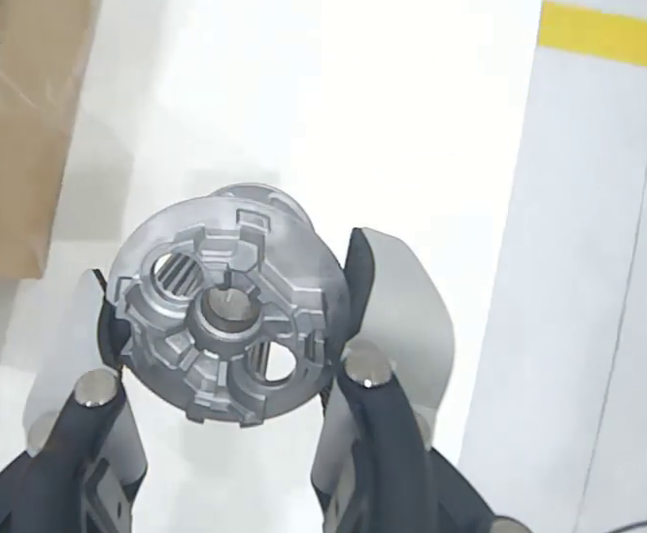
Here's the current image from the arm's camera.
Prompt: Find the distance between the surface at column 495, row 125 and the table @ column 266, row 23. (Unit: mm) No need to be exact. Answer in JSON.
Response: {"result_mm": 189}

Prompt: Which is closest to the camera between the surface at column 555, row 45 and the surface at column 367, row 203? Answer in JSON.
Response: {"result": "surface at column 367, row 203"}

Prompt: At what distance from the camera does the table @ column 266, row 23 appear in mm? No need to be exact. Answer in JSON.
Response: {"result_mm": 346}

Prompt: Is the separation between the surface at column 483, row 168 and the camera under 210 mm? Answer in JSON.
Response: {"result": false}

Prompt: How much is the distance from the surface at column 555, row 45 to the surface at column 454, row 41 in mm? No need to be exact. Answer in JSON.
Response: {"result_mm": 808}

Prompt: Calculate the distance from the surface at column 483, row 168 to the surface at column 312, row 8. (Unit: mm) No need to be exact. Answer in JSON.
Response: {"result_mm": 177}

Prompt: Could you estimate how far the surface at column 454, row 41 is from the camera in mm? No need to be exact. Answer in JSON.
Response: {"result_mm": 356}

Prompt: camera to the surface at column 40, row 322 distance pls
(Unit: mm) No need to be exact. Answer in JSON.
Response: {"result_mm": 339}

